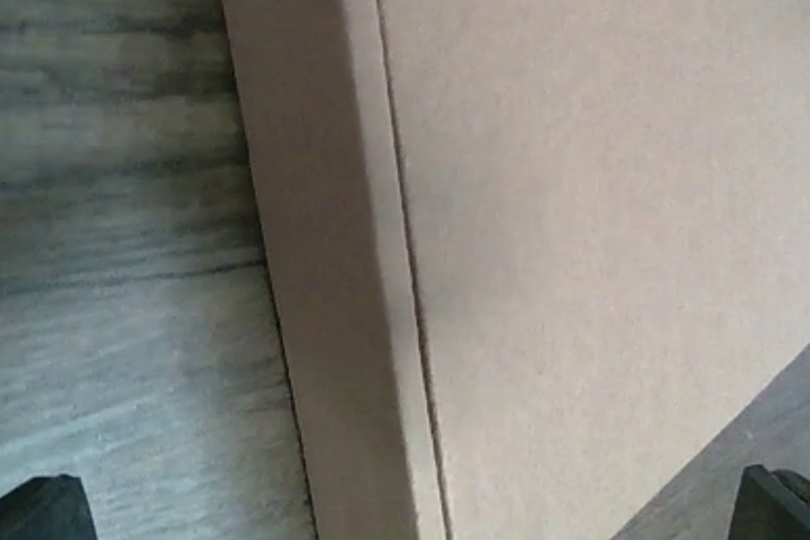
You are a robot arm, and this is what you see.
- Distance of the shallow brown cardboard box at (x=555, y=80) from the gripper fingertips? Tell me briefly.
- My estimate: 7.2 cm.
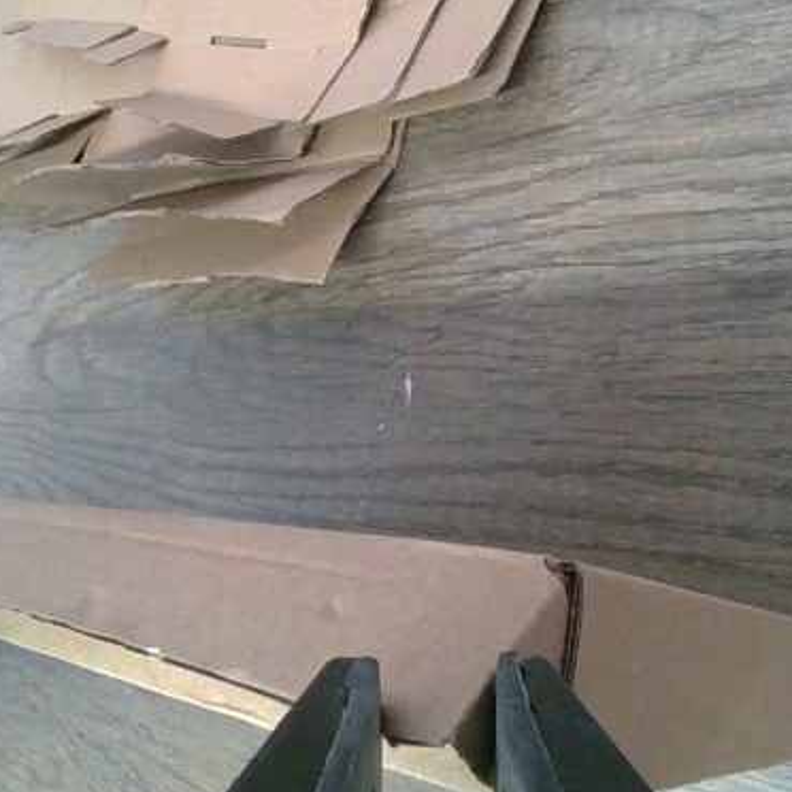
- Distance of the shallow brown cardboard box at (x=218, y=614) from the gripper fingertips? Tell me briefly.
- My estimate: 4.3 cm.
